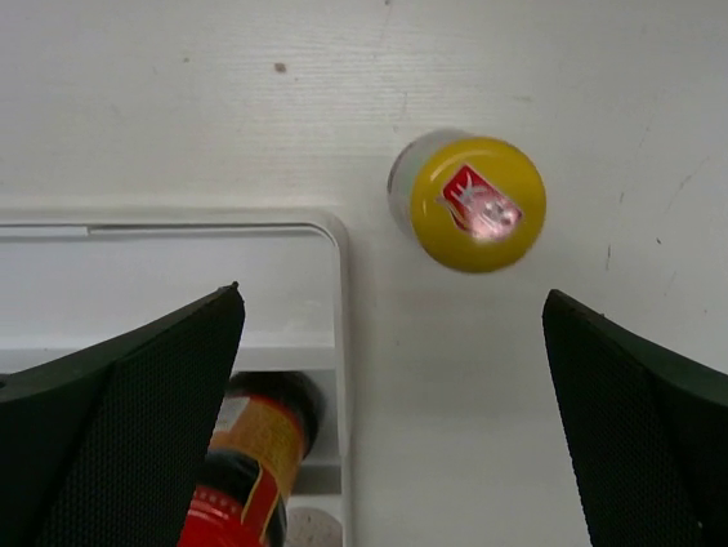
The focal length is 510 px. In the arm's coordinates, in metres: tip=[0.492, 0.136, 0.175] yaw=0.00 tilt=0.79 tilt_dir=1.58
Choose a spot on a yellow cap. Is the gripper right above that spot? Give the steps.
Yellow cap: pixel (477, 203)
Going straight down, the gripper lands at: (404, 245)
Offset right in the picture ≈ 0.021 m
Offset up in the picture ≈ 0.029 m
Picture right, in the arm's axes = (cos(yaw), sin(yaw)) = (cos(0.00), sin(0.00)) = (1.000, 0.000)
Picture up, in the arm's axes = (-sin(yaw), cos(yaw)) = (0.000, 1.000)
Move = offset right · picture right + offset up · picture up = 0.021 · (1.000, 0.000) + 0.029 · (0.000, 1.000) = (0.021, 0.029) m
Target = tip + move = (0.492, 0.136) + (0.021, 0.029) = (0.513, 0.165) m
Length of the move = √(0.021² + 0.029²) = 0.036 m
Lined up (within 0.02 m)? 0.036 ≥ 0.02, so no
